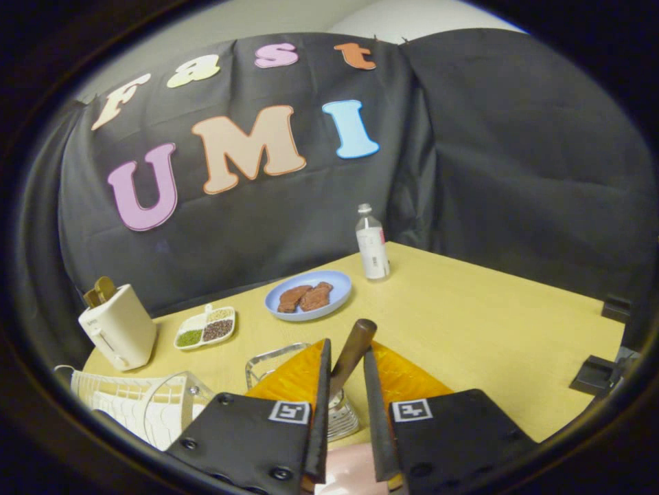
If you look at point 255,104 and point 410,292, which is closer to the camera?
point 410,292

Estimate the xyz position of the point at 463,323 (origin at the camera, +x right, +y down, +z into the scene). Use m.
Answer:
(0.211, 0.137, 0.291)

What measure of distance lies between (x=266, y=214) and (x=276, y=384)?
0.73 meters

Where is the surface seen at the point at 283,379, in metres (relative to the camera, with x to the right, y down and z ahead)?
(-0.025, 0.077, 0.095)

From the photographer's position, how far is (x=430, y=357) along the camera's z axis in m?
0.25

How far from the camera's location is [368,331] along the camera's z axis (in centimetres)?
11.4

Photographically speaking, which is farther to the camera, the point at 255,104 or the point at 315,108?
the point at 315,108

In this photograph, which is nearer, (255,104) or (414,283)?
(414,283)

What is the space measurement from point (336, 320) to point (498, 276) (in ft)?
1.19

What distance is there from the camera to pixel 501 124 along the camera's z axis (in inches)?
22.77

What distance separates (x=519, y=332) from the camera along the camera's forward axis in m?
0.22

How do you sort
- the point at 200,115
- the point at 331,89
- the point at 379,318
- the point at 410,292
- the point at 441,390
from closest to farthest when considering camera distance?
the point at 441,390 < the point at 379,318 < the point at 410,292 < the point at 200,115 < the point at 331,89

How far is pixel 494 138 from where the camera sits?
642 millimetres

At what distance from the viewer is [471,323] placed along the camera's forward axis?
0.28 meters

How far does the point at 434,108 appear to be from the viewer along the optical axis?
0.83m

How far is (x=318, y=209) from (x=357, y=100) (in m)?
0.59

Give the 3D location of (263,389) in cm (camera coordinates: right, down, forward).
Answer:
(-3.4, 7.7, 8.4)

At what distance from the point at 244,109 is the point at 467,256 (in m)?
1.22

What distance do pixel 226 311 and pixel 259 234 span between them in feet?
1.20

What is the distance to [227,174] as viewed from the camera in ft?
2.23

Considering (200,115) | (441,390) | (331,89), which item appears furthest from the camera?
(331,89)

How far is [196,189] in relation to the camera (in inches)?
25.47

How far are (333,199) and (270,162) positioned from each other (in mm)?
283
